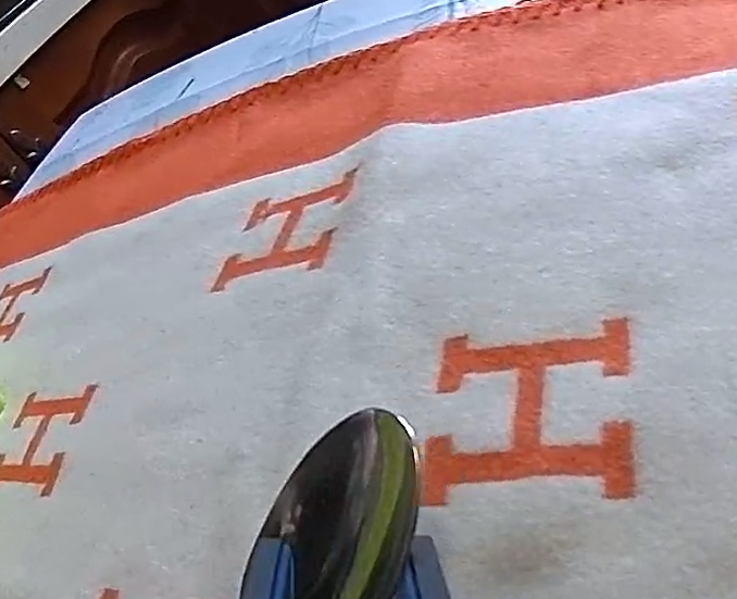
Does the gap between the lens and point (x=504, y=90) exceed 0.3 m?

no

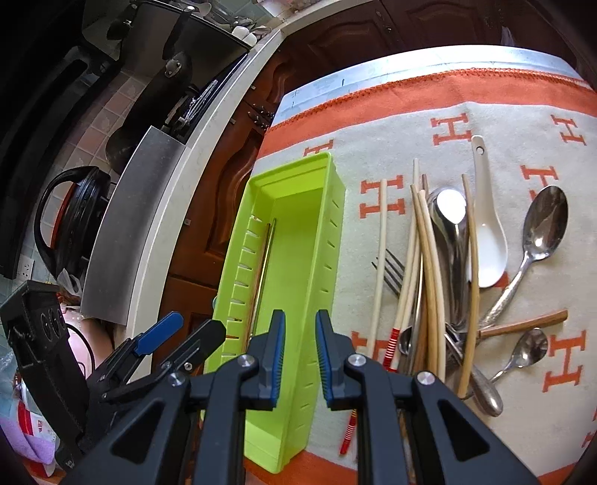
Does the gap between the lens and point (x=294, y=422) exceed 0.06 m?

yes

